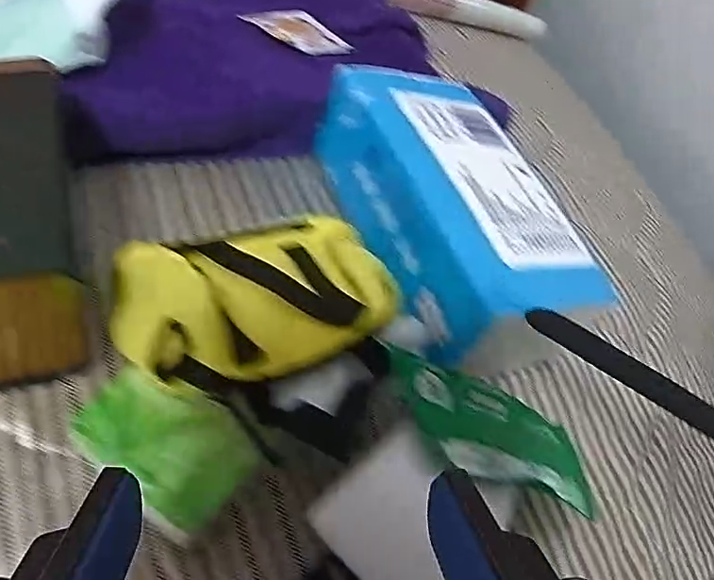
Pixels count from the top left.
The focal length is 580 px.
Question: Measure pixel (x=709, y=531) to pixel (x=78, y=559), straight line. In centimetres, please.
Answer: 33.5 cm

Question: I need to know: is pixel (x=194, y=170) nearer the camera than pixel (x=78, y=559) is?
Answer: No

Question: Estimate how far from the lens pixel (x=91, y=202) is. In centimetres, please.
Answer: 24.4 cm

